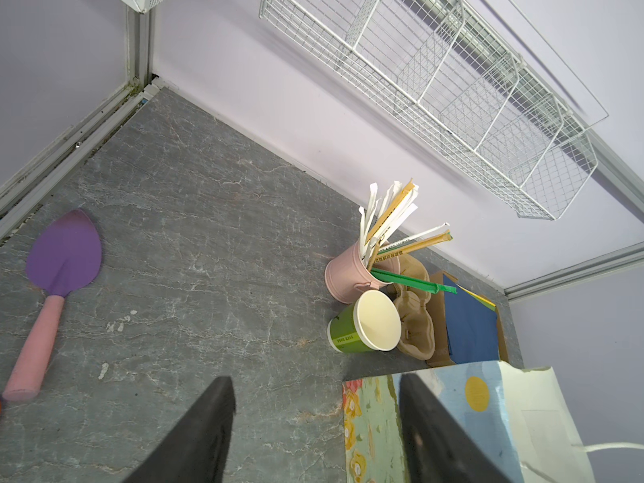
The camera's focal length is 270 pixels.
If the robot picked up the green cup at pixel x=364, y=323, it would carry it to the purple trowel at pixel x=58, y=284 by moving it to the left in the frame.
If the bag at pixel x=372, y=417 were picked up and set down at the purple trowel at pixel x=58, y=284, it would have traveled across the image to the left.
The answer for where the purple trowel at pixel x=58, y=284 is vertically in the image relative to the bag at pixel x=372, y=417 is up.
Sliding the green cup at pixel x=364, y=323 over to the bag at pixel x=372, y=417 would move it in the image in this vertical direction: down.
